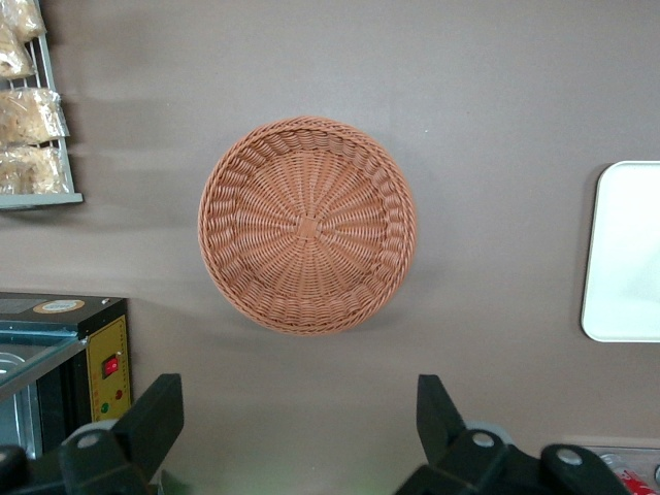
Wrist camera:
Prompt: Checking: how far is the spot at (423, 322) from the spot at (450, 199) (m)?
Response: 0.188 meters.

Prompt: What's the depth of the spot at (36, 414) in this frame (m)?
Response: 0.499 meters.

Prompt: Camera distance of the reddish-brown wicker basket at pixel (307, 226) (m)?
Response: 0.579 meters.

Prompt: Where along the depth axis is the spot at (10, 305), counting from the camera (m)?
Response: 0.557 meters.

